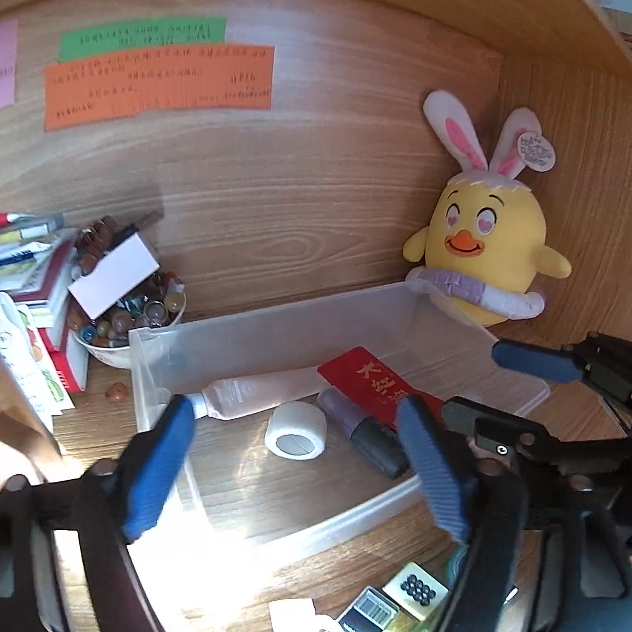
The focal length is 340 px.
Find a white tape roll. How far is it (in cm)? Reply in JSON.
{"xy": [295, 430], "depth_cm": 20.5}
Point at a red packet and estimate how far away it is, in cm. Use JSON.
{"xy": [375, 382], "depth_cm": 26.6}
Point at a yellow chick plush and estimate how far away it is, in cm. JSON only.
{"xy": [489, 254], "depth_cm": 30.2}
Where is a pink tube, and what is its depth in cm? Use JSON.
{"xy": [265, 390], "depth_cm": 25.8}
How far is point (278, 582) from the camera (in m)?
0.151
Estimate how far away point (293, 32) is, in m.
0.231
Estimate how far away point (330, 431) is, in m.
0.245
